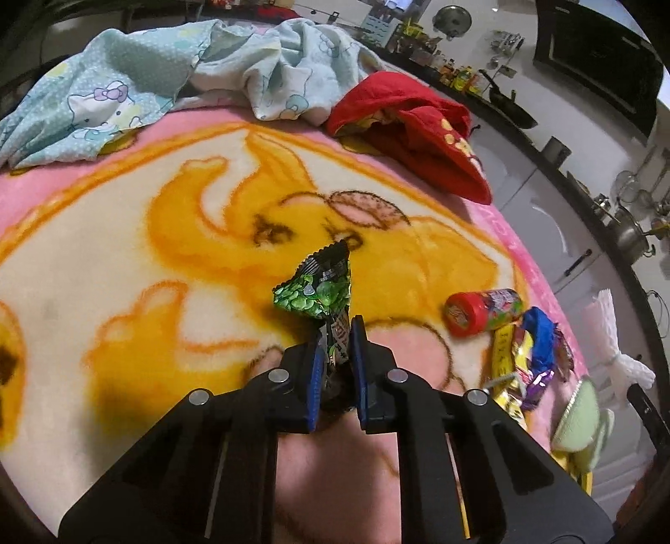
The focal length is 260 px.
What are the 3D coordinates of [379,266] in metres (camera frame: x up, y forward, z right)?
(0.000, 0.182, 0.032)

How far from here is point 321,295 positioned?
0.119m

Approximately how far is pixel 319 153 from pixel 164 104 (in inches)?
7.48

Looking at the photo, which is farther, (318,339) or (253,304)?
(253,304)

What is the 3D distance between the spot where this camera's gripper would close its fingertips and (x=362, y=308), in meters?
0.029

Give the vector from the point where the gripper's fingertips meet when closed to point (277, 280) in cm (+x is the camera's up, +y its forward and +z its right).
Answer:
(2.6, 1.0, -3.2)

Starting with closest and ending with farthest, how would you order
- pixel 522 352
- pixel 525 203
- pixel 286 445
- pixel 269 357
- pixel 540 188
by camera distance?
pixel 286 445 < pixel 269 357 < pixel 522 352 < pixel 540 188 < pixel 525 203

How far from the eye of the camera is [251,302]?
12.6 centimetres

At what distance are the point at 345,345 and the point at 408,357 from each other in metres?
0.058

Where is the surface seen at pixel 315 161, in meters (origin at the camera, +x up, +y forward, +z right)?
(0.103, 0.238, -0.019)

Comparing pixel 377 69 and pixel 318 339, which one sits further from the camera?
pixel 377 69

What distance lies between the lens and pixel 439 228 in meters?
0.256

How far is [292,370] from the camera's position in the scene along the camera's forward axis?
3.27 inches

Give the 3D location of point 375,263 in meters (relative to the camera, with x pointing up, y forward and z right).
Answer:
(0.002, 0.182, 0.029)

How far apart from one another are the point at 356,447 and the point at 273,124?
1.012ft

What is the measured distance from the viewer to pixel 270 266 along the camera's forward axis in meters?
0.144

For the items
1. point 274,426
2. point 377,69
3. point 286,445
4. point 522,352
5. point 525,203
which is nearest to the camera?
point 274,426

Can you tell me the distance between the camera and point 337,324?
0.113m

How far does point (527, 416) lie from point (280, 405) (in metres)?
0.219

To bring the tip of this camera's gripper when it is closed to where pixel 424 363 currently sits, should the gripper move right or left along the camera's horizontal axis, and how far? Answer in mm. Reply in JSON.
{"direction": "right", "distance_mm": 56}

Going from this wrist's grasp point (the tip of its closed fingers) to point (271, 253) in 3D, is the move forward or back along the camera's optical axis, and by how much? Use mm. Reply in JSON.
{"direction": "forward", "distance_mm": 20}

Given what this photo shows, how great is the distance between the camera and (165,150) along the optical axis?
0.168 m

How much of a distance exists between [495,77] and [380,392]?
2.127 metres

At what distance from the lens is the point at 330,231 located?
0.183m

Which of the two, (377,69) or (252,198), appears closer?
(252,198)

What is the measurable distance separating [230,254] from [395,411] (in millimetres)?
116

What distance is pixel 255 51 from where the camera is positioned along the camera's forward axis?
207 millimetres
